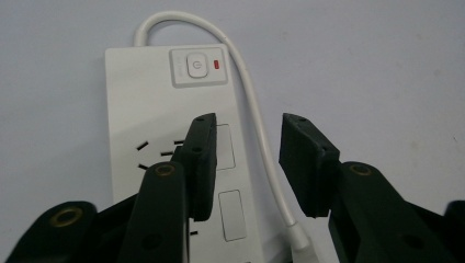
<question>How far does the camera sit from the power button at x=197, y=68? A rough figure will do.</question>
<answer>Around 17 cm.</answer>
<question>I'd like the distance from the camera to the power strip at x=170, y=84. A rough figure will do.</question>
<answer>16 cm, roughly.</answer>
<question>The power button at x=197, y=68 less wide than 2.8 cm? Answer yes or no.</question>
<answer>yes</answer>
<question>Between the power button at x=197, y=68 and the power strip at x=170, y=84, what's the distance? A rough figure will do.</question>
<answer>Just about 2 cm.</answer>
